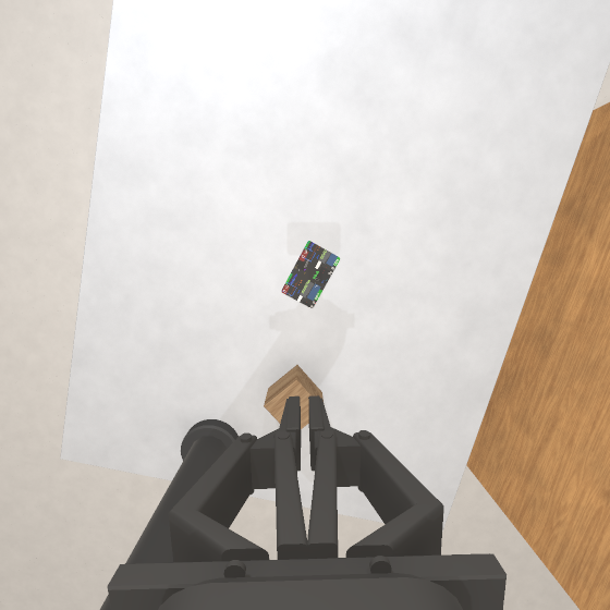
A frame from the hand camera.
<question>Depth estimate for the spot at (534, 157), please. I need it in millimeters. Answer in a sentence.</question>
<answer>The camera sees the spot at (534, 157) at a depth of 419 millimeters.</answer>
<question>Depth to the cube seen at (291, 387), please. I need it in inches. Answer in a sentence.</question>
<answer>Along the camera's viewing axis, the cube seen at (291, 387) is 16 inches out.</answer>
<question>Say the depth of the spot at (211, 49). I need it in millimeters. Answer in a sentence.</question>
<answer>Looking through the camera, the spot at (211, 49) is about 393 millimeters away.</answer>
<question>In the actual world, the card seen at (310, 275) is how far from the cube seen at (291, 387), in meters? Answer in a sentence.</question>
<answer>A straight line from the card seen at (310, 275) to the cube seen at (291, 387) would be 0.16 meters long.</answer>
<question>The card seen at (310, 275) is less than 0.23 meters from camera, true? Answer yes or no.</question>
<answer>no</answer>
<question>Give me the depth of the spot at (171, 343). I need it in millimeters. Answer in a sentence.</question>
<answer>Looking through the camera, the spot at (171, 343) is about 457 millimeters away.</answer>
